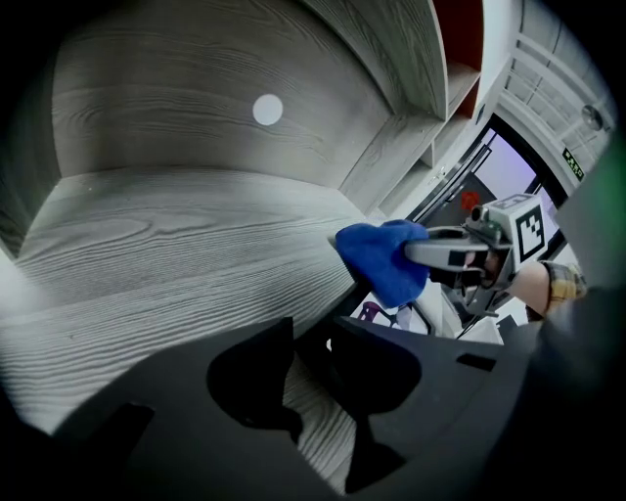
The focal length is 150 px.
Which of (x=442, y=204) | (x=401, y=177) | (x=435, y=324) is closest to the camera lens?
(x=435, y=324)

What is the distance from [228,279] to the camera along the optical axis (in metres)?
0.104

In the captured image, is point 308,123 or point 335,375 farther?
point 308,123

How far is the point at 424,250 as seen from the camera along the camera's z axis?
0.478 ft

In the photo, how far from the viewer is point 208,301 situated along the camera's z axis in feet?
0.283

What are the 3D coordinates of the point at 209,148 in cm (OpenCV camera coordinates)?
(-15.3, -15.3, 16.8)

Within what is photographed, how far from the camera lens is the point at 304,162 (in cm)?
29.9

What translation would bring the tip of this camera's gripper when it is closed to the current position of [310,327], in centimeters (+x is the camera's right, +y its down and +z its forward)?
(-0.9, 1.0, 0.2)

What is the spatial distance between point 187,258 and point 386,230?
215 millimetres

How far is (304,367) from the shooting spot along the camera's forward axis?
9.6cm

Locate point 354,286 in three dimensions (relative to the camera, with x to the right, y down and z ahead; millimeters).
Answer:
(51, 44, 171)

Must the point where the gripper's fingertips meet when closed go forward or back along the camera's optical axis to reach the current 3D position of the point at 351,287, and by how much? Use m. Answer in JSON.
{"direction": "forward", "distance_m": 0.058}

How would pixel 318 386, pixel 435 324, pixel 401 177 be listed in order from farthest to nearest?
pixel 401 177 → pixel 435 324 → pixel 318 386

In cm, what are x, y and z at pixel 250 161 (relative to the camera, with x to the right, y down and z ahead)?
(-10.9, -15.7, 22.9)

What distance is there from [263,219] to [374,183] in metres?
0.336

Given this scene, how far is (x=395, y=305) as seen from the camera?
0.166 m

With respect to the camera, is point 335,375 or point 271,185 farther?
point 271,185

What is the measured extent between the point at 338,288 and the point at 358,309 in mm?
31

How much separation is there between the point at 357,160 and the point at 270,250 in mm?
396

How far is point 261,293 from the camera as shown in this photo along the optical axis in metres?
0.112

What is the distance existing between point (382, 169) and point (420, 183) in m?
0.268

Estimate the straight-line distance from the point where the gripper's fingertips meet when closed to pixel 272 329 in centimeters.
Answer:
4.8

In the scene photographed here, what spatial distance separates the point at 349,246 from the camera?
19.5 cm

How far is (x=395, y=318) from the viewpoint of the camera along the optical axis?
16.3 cm

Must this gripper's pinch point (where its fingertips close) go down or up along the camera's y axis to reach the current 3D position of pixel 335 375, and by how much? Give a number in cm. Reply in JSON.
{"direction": "down", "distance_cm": 4.6}

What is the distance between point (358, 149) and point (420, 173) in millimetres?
314
